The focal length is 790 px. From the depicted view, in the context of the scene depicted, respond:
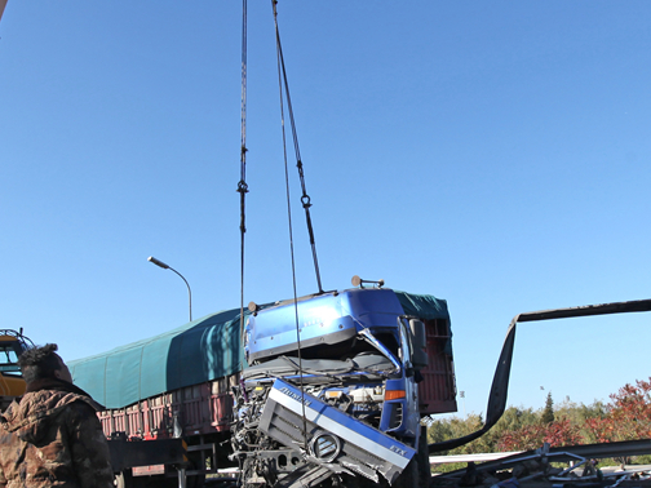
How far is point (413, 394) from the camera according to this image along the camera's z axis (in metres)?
10.3

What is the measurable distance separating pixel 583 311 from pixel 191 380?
8.47m

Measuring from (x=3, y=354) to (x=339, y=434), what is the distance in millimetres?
7627

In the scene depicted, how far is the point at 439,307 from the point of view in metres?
16.5

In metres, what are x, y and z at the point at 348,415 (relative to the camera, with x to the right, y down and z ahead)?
(0.27, 2.08, 9.39)

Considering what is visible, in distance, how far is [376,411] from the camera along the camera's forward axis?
32.3ft

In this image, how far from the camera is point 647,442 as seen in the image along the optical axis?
13.4 meters

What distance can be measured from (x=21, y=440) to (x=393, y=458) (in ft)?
19.1

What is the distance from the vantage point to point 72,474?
382 centimetres

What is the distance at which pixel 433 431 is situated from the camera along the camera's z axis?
2943 centimetres

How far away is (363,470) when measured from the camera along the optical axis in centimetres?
911

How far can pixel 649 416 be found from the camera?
80.7 feet

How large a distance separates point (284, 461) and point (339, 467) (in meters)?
0.78

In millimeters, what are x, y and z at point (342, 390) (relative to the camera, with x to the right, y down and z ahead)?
(223, 1892, 9976)

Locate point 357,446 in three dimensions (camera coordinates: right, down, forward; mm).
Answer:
(372, 2391, 9134)

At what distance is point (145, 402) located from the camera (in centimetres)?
1910
